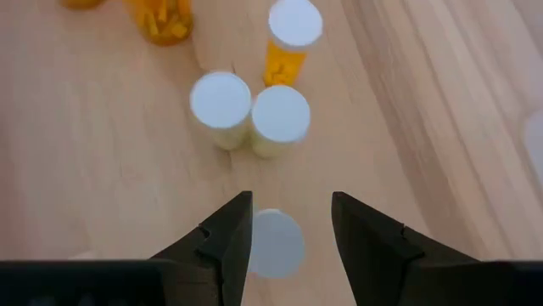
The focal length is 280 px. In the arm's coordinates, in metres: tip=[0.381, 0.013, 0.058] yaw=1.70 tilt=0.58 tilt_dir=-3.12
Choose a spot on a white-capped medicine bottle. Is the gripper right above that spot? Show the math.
White-capped medicine bottle: at (276, 243)
Going straight down, the gripper lands at: (279, 206)
Offset right in the image ≈ -0.007 m
Offset up in the image ≈ -0.017 m
Image right, in the arm's axes = (cos(yaw), sin(yaw)) = (cos(1.70), sin(1.70)) = (-0.129, 0.992)
Image up, in the arm's axes = (-sin(yaw), cos(yaw)) = (-0.992, -0.129)
Move = offset right × image right + offset up × image up = -0.007 × (-0.129, 0.992) + (-0.017) × (-0.992, -0.129) = (0.018, -0.005) m
Target = tip + move = (0.381, 0.013) + (0.018, -0.005) = (0.399, 0.008) m
Length of the move = √(0.018² + (-0.005)²) = 0.019 m
Lined up (within 0.02 m)? 0.019 < 0.02, so yes
